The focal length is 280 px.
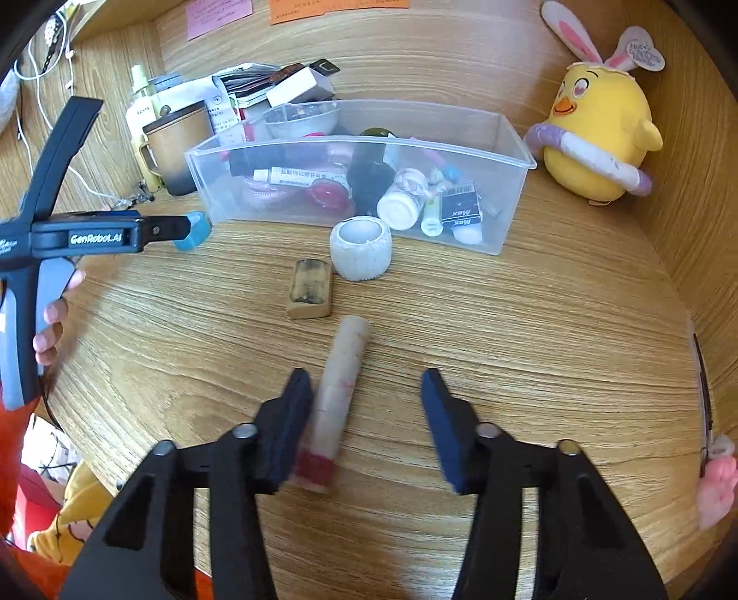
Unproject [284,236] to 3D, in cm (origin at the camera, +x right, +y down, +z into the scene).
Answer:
(-6.2, -5.5, 21.4)

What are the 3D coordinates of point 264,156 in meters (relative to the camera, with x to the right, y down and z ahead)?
(-0.069, -0.105, 0.172)

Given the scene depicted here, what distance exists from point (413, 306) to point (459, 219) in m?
0.067

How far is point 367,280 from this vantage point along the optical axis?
175 mm

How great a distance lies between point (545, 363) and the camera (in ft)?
0.420

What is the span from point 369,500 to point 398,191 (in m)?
0.169

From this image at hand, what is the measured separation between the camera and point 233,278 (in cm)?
18.6

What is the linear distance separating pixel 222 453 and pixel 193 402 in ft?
0.269

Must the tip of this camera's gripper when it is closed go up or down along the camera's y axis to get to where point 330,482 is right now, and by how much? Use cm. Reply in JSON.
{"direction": "down", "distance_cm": 3.6}

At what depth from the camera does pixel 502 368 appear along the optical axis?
0.129m

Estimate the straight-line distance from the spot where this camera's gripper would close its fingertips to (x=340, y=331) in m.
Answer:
0.028

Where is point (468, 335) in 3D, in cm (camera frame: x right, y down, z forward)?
(5.6, 1.5, 14.4)

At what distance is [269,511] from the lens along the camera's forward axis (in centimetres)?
9.1

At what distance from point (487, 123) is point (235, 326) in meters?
0.293

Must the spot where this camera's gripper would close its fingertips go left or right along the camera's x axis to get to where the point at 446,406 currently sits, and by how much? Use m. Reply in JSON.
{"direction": "right", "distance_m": 0.026}

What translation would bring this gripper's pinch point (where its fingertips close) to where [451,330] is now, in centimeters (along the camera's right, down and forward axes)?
(4.5, -2.4, 1.8)

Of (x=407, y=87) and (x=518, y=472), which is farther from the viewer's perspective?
(x=407, y=87)

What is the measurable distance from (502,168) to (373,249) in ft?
0.295

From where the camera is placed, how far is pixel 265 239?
0.213 m

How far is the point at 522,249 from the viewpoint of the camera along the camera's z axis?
188mm

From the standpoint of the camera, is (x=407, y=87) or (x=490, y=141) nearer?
(x=490, y=141)

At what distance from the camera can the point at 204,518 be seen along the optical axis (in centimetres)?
8.6

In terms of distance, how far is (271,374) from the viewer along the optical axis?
13.6 cm

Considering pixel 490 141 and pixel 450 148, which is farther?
pixel 490 141

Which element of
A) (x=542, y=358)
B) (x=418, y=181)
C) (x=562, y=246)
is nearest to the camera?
(x=542, y=358)

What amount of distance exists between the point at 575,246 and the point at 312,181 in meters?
0.219

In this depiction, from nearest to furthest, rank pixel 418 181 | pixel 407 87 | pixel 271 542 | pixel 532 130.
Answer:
pixel 271 542, pixel 418 181, pixel 532 130, pixel 407 87
